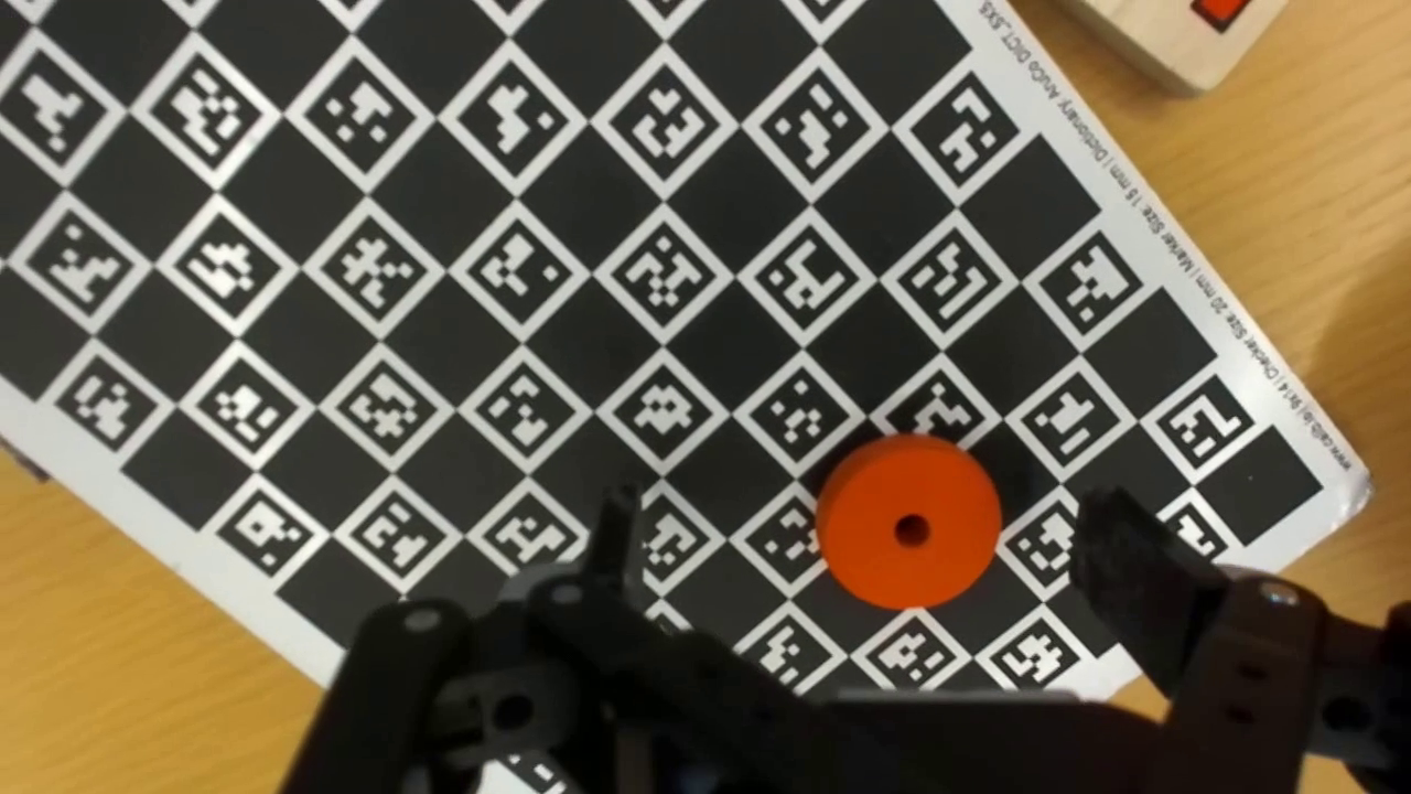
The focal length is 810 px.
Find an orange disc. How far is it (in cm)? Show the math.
Pixel: (908, 503)
Endpoints: (817, 522), (1001, 522)
Size in pixels = 1001 - 817 = 184 px
True size ~ 3.7 cm
Depth = focal length * true size / size in pixels = 810 * 3.7 / 184 = 16.3 cm
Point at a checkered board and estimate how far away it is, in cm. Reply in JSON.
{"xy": [467, 260], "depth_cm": 15.8}
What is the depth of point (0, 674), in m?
0.212
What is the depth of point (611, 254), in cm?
15.8
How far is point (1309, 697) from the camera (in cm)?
8.8
